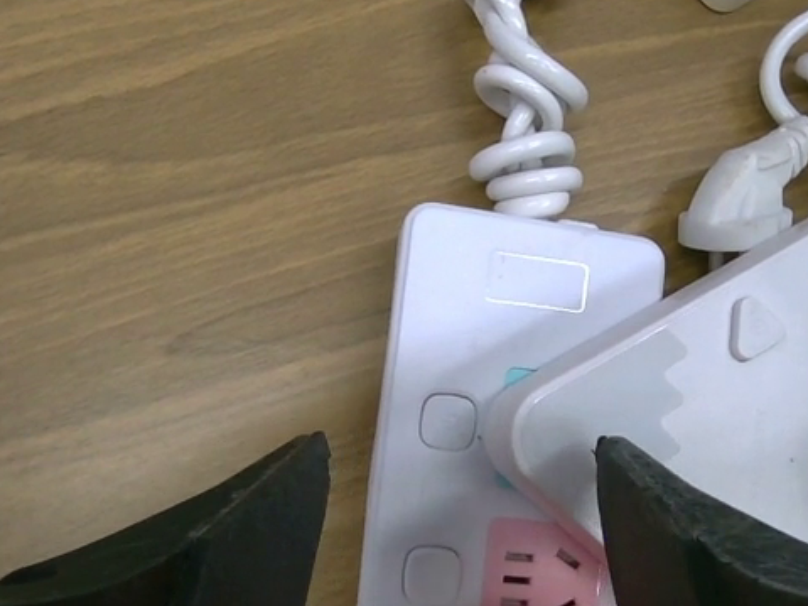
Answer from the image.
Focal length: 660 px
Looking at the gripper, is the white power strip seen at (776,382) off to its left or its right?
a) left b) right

b

